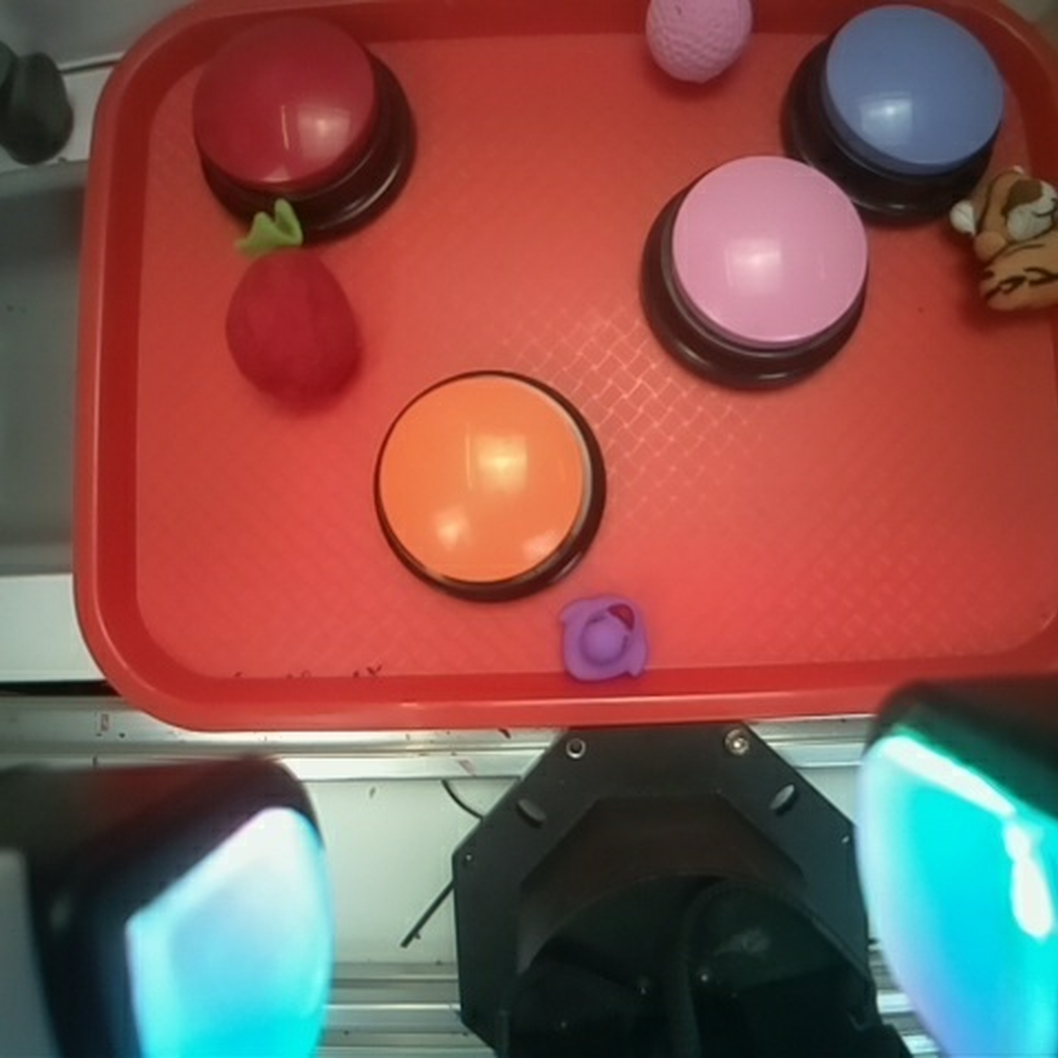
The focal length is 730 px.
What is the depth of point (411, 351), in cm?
28.7
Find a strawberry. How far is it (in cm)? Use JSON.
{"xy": [287, 329], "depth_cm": 24.9}
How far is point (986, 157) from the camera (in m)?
0.27
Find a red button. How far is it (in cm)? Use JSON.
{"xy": [287, 113], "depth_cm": 26.0}
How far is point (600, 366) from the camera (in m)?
0.29
